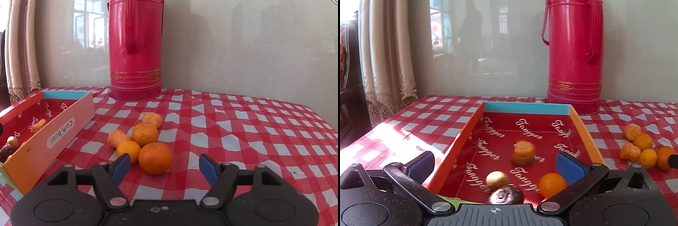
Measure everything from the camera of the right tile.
line length the flattened orange fruit @ (522,151) to the shallow cardboard box @ (582,126) ... 92 mm.
gripper opening for the flattened orange fruit @ (522,151) ... 31 mm.
the tall red thermos @ (574,43) z distance from camera ... 368 mm.
camera depth of the shallow cardboard box @ (582,126) ... 244 mm.
